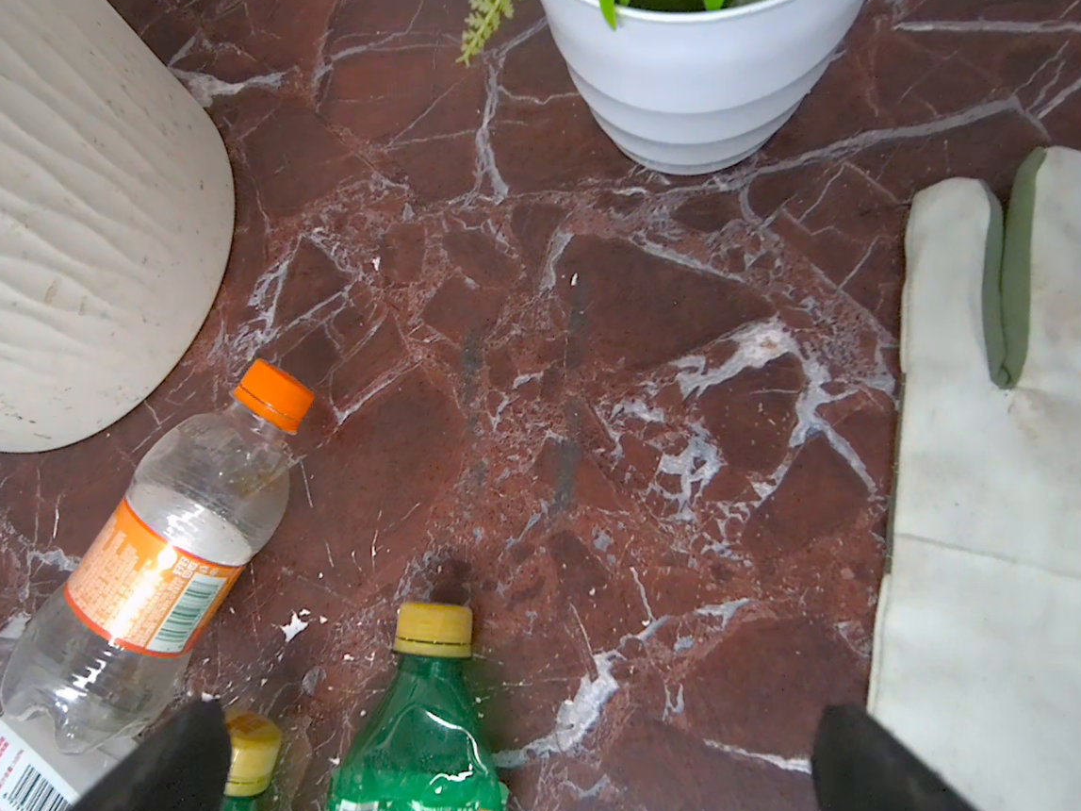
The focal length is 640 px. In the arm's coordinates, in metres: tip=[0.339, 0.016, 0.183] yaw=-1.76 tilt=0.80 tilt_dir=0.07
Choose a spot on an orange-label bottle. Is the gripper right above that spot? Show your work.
Orange-label bottle: pixel (142, 592)
Going straight down, the gripper lands at: (611, 633)
Gap right in the image ≈ -0.175 m
Gap up in the image ≈ 0.015 m
Image right, in the arm's axes = (cos(yaw), sin(yaw)) = (cos(-1.76), sin(-1.76)) = (-0.188, -0.982)
Image up, in the arm's axes = (-sin(yaw), cos(yaw)) = (0.982, -0.188)
Move = gap right × image right + gap up × image up = -0.175 × (-0.188, -0.982) + 0.015 × (0.982, -0.188) = (0.048, 0.169) m
New position = tip + move = (0.339, 0.016) + (0.048, 0.169) = (0.387, 0.185) m
Distance to move = √(0.048² + 0.169²) = 0.176 m
Lined up (within 0.02 m)? 0.176 ≥ 0.02, so no
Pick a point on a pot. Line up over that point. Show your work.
Pot: pixel (689, 86)
Going straight down, the gripper lands at: (611, 633)
Gap right in the image ≈ 0.041 m
Gap up in the image ≈ 0.167 m
Image right, in the arm's axes = (cos(yaw), sin(yaw)) = (cos(-1.76), sin(-1.76)) = (-0.188, -0.982)
Image up, in the arm's axes = (-sin(yaw), cos(yaw)) = (0.982, -0.188)
Move = gap right × image right + gap up × image up = 0.041 × (-0.188, -0.982) + 0.167 × (0.982, -0.188) = (0.156, -0.072) m
New position = tip + move = (0.339, 0.016) + (0.156, -0.072) = (0.495, -0.056) m
Distance to move = √(0.156² + (-0.072)²) = 0.172 m
Lined up before moving (within 0.02 m)? 0.172 ≥ 0.02, so no
